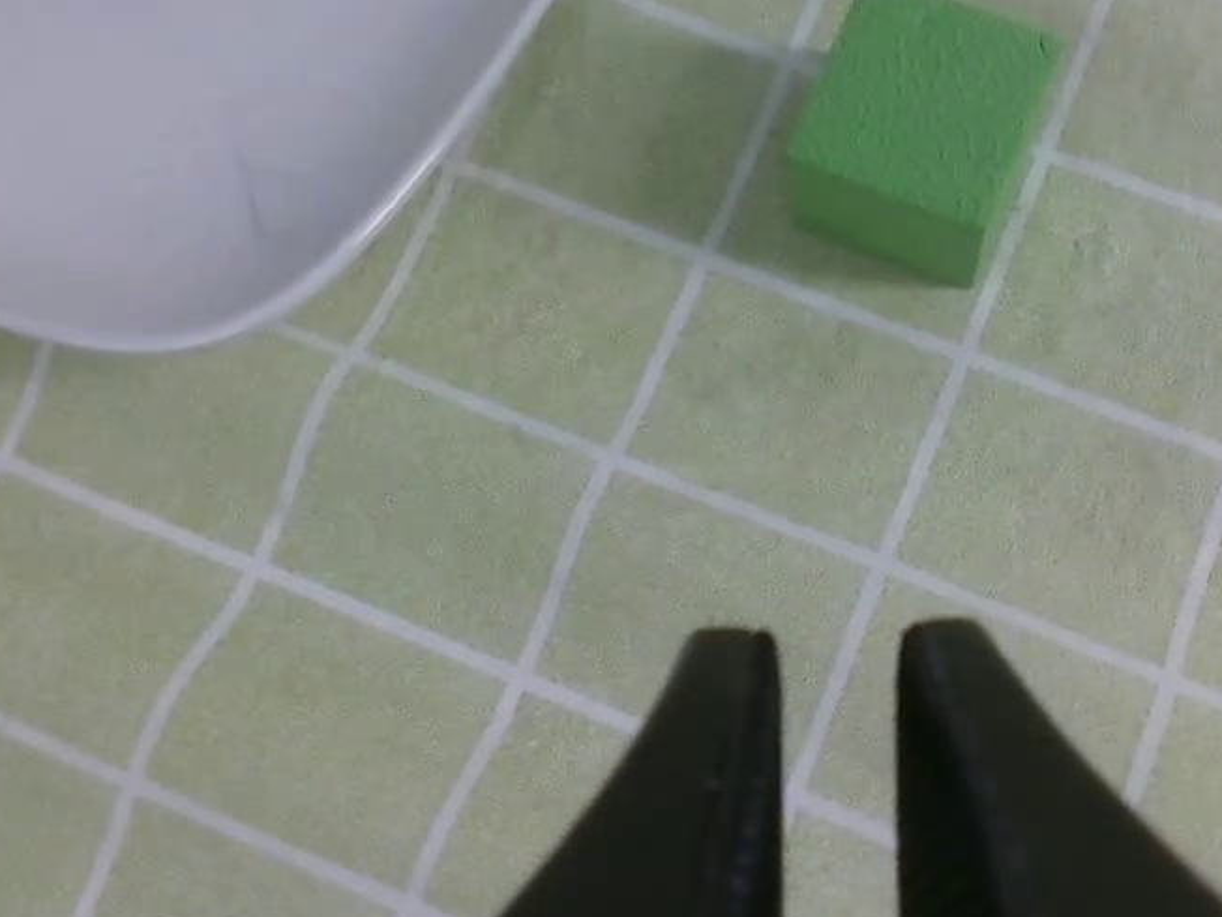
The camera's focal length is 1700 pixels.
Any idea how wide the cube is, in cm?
3.5 centimetres
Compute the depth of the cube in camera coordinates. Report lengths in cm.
26.3 centimetres
